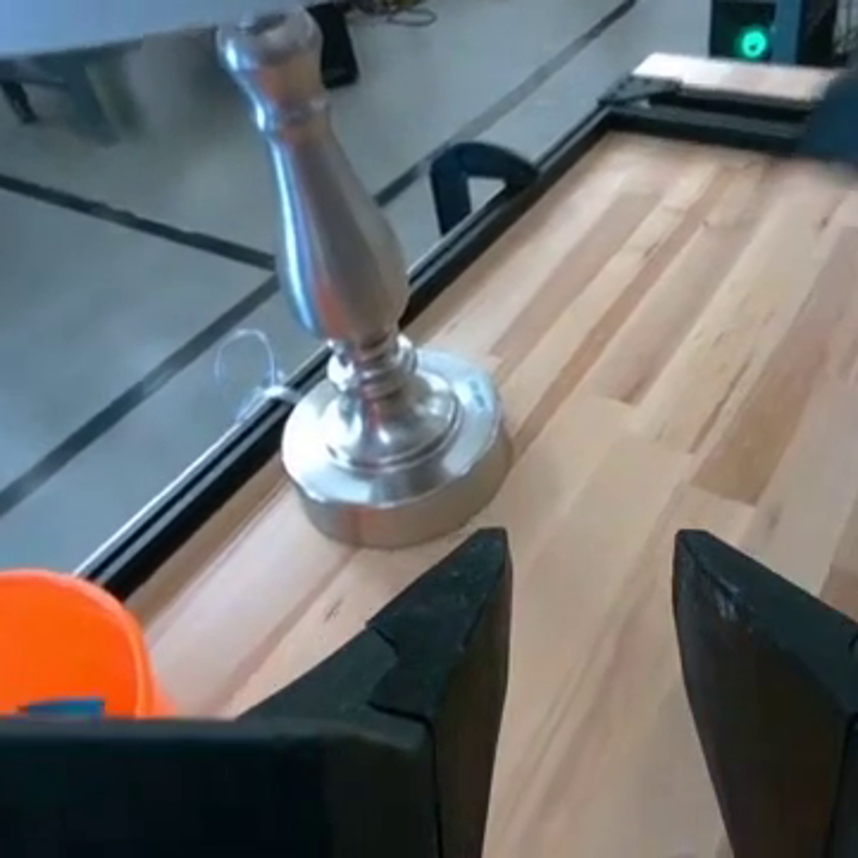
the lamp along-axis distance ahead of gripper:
29 centimetres
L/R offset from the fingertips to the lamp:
8 centimetres left
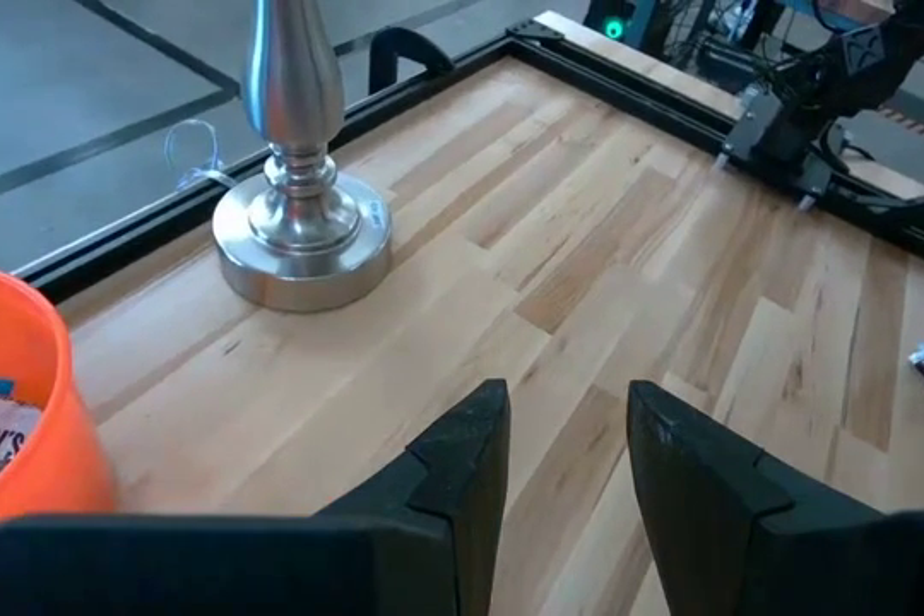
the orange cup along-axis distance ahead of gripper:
9 centimetres
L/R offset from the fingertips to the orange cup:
20 centimetres left
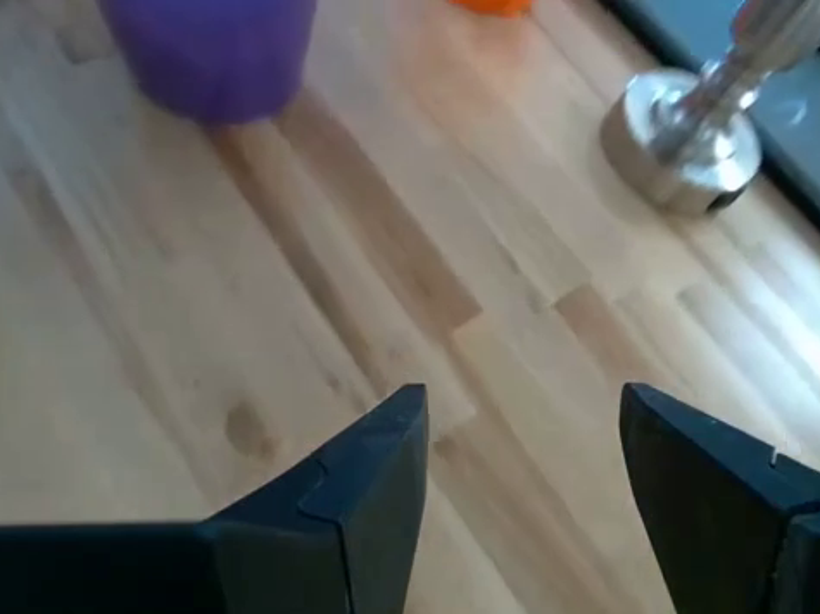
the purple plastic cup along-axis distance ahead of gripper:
24 centimetres
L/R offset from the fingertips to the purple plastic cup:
16 centimetres left
